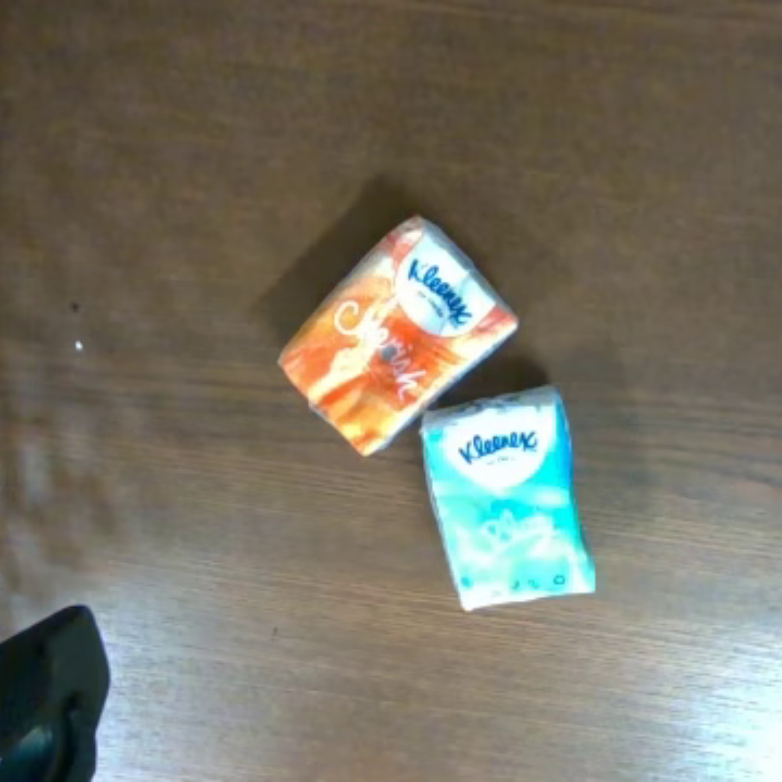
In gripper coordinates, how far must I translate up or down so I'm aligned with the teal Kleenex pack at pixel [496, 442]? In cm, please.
It's 5.4 cm down.

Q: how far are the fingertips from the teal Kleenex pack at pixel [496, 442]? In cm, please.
Approximately 15.8 cm.

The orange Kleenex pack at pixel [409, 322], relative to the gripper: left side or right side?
Looks like left.

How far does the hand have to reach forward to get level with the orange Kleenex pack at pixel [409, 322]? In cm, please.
Estimated 16.6 cm.

